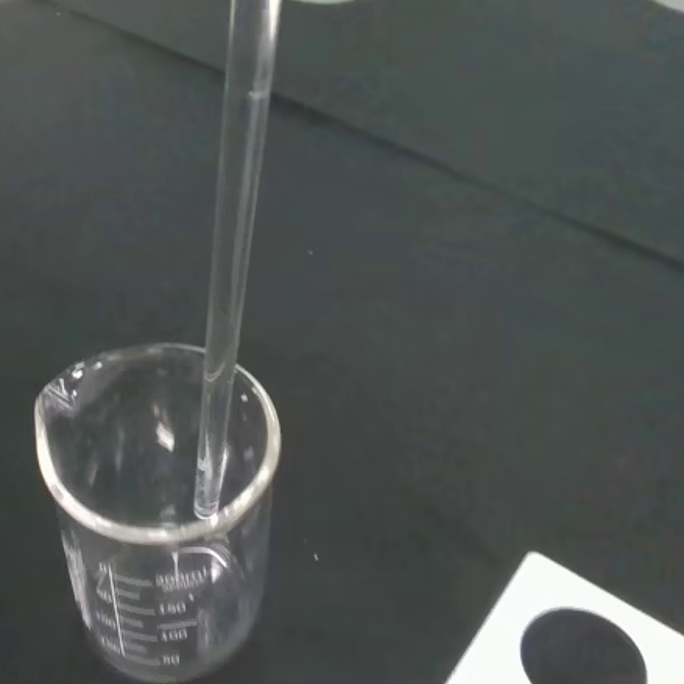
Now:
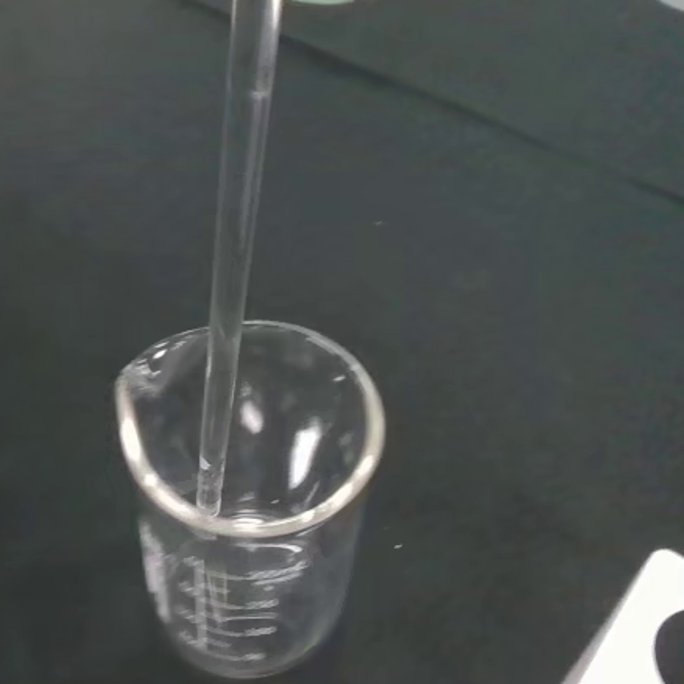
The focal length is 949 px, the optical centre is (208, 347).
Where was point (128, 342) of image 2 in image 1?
[65, 365]
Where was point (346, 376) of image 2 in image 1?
[249, 395]
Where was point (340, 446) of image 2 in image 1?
[245, 459]
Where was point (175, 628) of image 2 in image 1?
[97, 635]
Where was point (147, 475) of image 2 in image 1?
[63, 489]
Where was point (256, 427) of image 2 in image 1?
[170, 445]
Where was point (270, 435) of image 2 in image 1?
[182, 451]
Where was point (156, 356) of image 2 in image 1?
[74, 376]
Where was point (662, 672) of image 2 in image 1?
[528, 666]
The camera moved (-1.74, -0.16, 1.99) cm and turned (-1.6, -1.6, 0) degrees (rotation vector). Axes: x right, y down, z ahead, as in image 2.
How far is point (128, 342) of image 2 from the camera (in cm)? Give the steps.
In image 1: (65, 365)
Lens distortion: small
Without the rotation = (65, 365) rotated by (1.6, 1.6, 0) degrees = (92, 338)
Parallax in x = 92 - 128 = -36 px
Pixels from centre = 92 - 208 = -116 px
Depth = (focal length · move right - pixels from centre · move ahead) / parallax = (949 · (-1.74) - (-116) · 1.99) / (-36) = (-1651.26 - (-230.84)) / (-36) = -1420.42 / (-36) = 39.5 cm
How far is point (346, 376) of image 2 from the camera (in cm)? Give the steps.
In image 1: (249, 395)
Lens distortion: small
Without the rotation = (249, 395) rotated by (1.6, 1.6, 0) degrees = (276, 369)
Parallax in x = 276 - 346 = -70 px
Pixels from centre = 276 - 208 = 68 px
Depth = (focal length · move right - pixels from centre · move ahead) / parallax = (949 · (-1.74) - 68 · 1.99) / (-70) = (-1651.26 - 135.32) / (-70) = -1786.58 / (-70) = 25.5 cm
